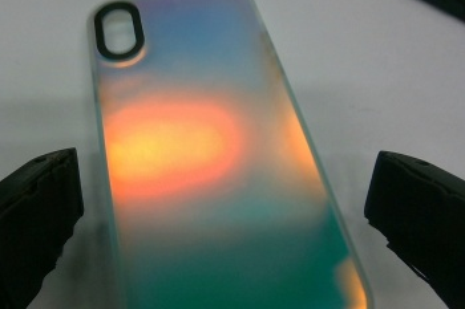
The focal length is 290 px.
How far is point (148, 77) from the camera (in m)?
0.118
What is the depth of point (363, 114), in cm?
12.0
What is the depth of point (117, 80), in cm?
11.8
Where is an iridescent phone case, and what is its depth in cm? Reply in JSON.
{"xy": [230, 240], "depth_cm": 8.4}
